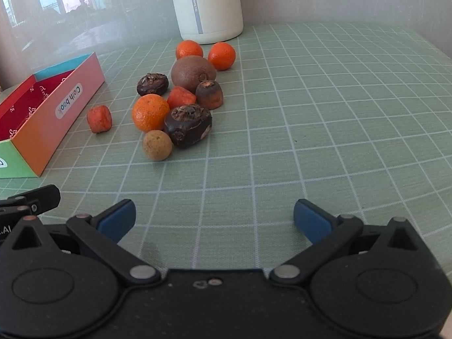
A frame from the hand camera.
For a two-finger grasp, how wide is the brown kiwi located at (189, 71) (centimeters)?
=> 5 centimetres wide.
check: width of the small tan longan located at (156, 141) < 5.4 centimetres?
=> Yes
